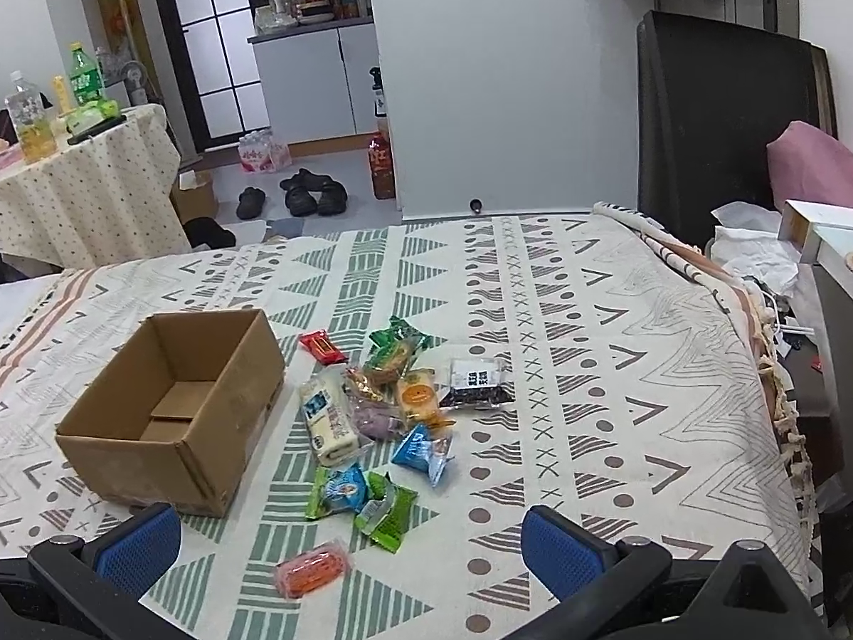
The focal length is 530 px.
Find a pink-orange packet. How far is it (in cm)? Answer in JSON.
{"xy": [312, 567], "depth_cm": 37.9}
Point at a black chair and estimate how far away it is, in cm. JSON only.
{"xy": [726, 125], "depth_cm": 60.2}
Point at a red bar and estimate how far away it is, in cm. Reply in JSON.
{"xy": [324, 344], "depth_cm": 61.0}
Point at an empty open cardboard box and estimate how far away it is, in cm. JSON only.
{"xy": [176, 410], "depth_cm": 56.5}
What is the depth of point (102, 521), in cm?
46.9
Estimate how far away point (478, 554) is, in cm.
37.8
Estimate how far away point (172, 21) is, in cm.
273.4
